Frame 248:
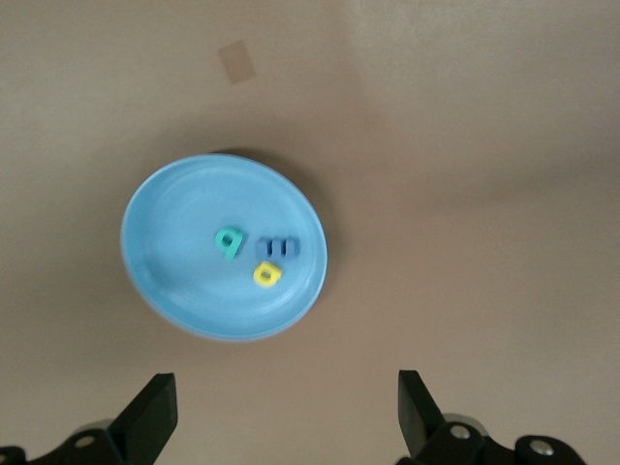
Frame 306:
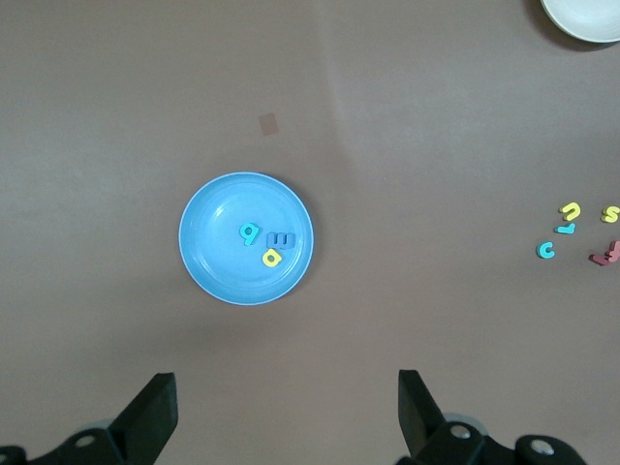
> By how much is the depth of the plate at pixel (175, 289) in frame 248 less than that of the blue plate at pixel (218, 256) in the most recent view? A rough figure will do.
7 inches
